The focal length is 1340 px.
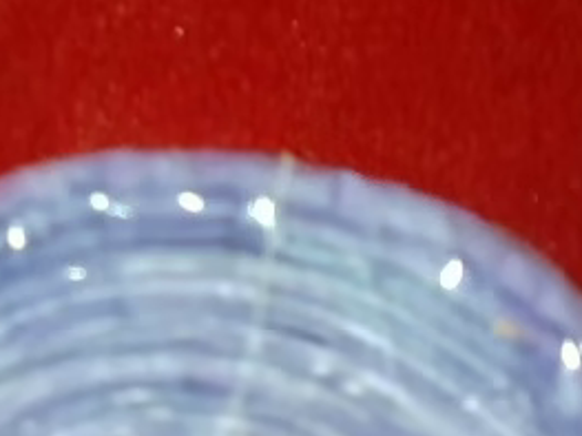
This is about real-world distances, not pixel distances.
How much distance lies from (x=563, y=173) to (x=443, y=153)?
16 millimetres

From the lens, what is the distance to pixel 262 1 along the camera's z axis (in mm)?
196

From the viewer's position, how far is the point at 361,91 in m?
0.193

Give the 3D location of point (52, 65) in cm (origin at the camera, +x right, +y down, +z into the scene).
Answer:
(-3.4, -2.2, 19.2)

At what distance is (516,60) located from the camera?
195 mm

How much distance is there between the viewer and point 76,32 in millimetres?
193

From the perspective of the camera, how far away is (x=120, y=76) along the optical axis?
0.192m

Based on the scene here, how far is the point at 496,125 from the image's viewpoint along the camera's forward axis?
0.193 metres

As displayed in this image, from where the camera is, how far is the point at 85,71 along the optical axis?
0.628 feet

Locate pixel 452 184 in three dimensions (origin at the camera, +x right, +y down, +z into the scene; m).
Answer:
(0.022, -0.005, 0.191)

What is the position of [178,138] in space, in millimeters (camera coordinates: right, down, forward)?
(-16, -11, 190)

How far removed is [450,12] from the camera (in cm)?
19.6

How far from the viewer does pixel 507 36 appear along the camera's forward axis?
0.643ft
